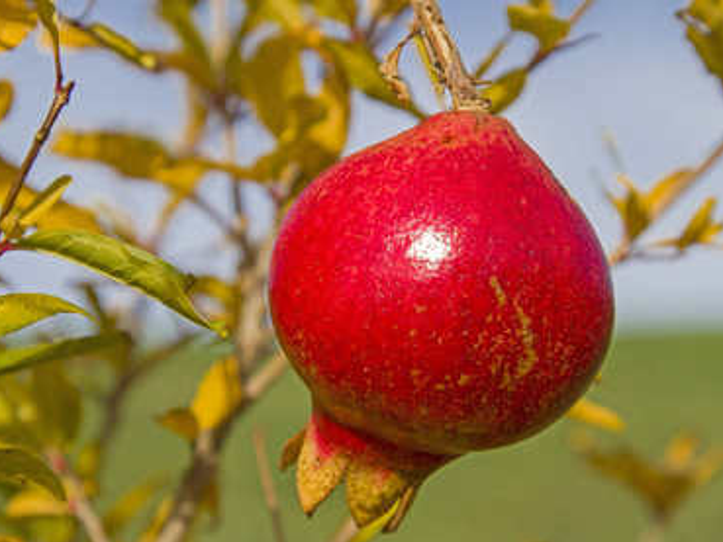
Give me the longest visible dimension of the green leaf located at 122,267.
[A] 4.9 cm
[B] 2.3 cm
[C] 10.2 cm
[D] 1.1 cm

A

How wide do my fingers need to spread to hold the yellow leaf located at 218,394?
[A] 1.6 cm
[B] 3.0 cm

A

is the pomegranate located at 433,308 over 20 cm wide
[A] Yes
[B] No

B

Which is farther away in this picture, the pomegranate located at 433,308 or the yellow leaf located at 218,394?
[A] the yellow leaf
[B] the pomegranate

A

